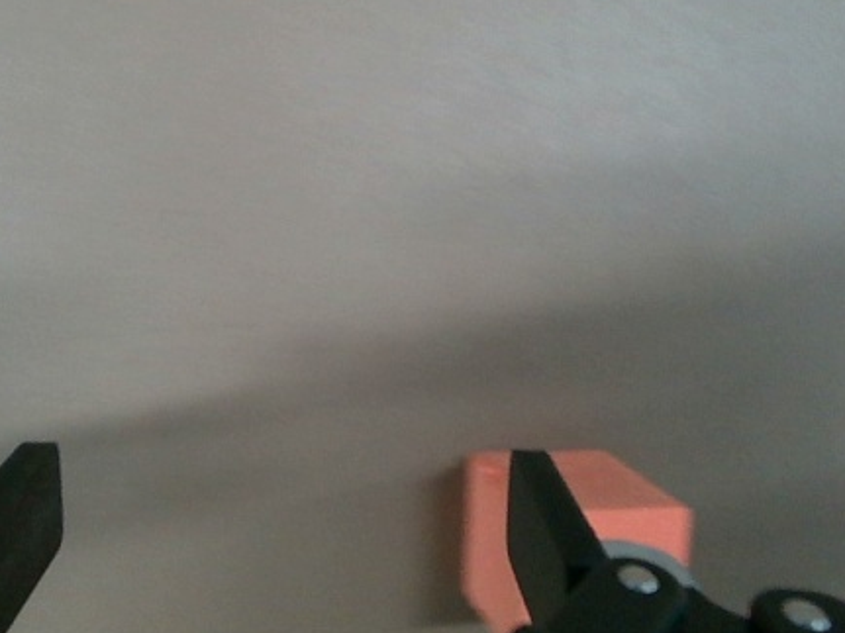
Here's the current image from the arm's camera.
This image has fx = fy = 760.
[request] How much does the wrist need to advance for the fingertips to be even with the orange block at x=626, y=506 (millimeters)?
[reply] 88
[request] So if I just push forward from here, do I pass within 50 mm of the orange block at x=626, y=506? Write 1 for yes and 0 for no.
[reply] 0
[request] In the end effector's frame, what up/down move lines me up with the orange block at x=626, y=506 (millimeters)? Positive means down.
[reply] 47
